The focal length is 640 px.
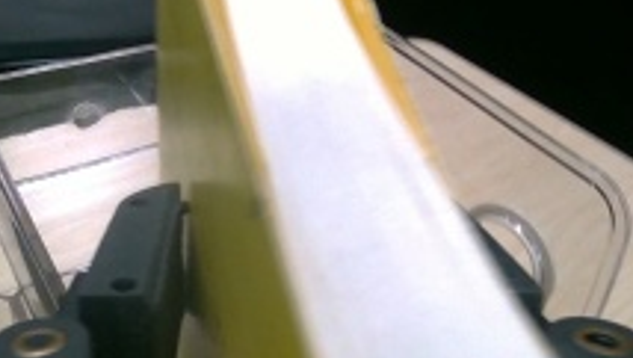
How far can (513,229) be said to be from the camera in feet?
0.773

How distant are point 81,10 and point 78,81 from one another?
0.962 metres

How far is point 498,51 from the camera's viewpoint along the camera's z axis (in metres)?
1.253

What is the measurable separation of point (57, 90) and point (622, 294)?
0.331 m

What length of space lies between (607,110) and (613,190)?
37.28 inches

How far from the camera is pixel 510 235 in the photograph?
0.781 feet

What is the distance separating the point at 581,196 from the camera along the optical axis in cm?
21.3

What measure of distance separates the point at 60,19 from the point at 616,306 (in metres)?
0.955

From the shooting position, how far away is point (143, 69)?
23.2cm

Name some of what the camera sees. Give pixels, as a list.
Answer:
- yellow book [291, 137]

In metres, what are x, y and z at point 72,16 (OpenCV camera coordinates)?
(-0.418, -0.280, 1.059)

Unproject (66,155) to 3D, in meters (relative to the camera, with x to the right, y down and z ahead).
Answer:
(-0.095, -0.009, 0.234)

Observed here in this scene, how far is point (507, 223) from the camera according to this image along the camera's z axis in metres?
0.237

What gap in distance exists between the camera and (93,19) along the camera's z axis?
42.00 inches

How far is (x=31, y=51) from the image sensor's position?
952 millimetres
